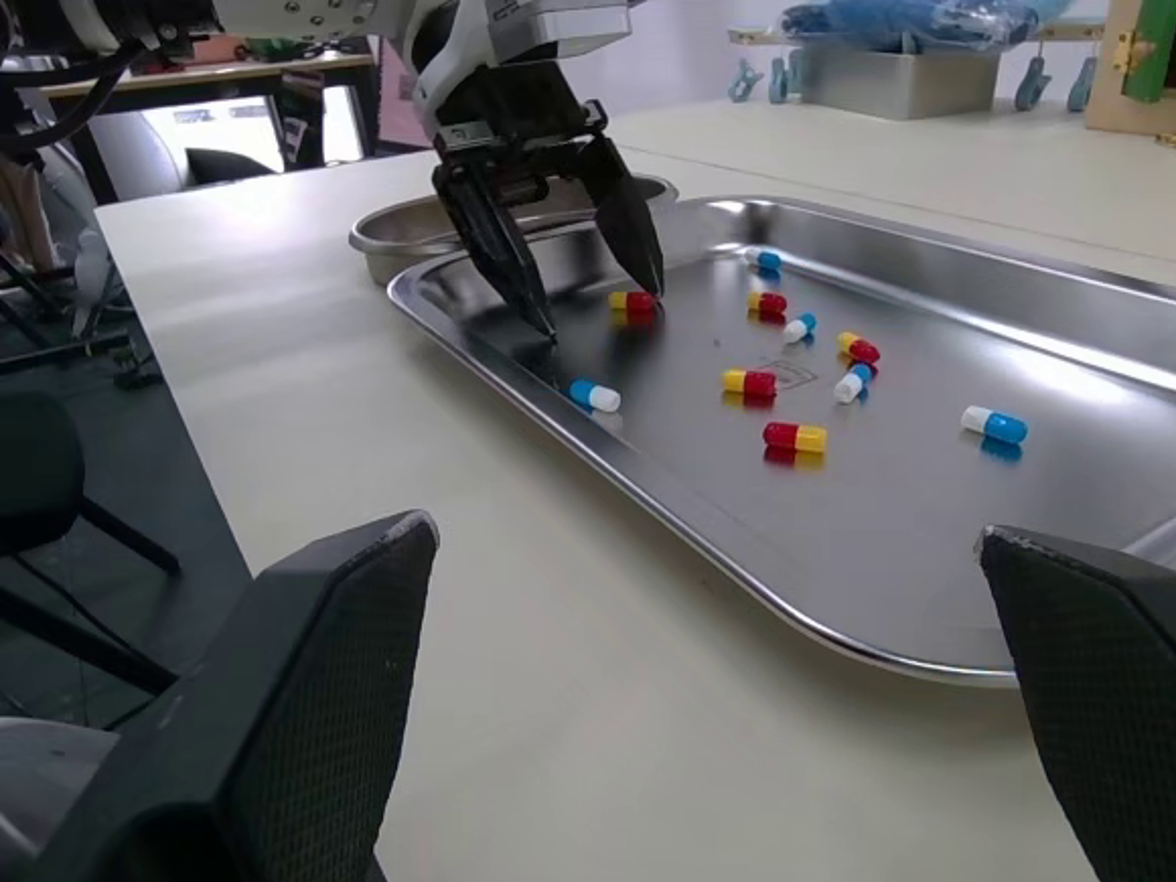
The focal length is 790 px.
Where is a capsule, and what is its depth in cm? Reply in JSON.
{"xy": [781, 434], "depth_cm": 23.5}
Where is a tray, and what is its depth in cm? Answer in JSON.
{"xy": [1156, 394], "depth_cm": 24.9}
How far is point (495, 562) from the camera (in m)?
0.202
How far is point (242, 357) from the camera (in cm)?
33.6
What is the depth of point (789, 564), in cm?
15.6
